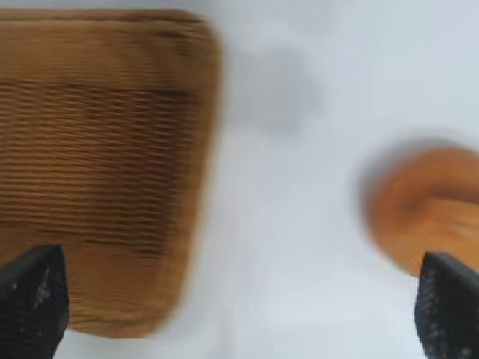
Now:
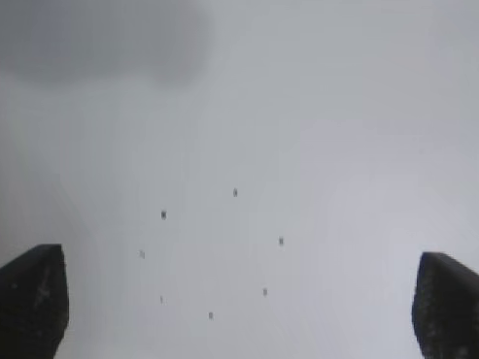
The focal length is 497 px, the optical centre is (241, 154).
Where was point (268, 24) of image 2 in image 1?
out of view
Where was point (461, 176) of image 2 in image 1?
out of view
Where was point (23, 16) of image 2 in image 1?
out of view
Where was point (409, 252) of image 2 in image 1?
out of view
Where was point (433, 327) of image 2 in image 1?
on the gripper
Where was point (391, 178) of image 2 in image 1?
out of view
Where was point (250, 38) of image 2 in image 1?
out of view
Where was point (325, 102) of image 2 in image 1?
out of view
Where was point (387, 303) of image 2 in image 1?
out of view
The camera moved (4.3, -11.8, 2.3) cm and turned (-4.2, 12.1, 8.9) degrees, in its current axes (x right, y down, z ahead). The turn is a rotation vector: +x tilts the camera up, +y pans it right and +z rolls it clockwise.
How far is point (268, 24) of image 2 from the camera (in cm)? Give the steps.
In image 1: out of view, so can't triangulate
Depth by eye ≈ 32.0 cm
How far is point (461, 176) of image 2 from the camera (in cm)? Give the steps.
In image 1: out of view, so can't triangulate
Depth by eye ≈ 32.0 cm
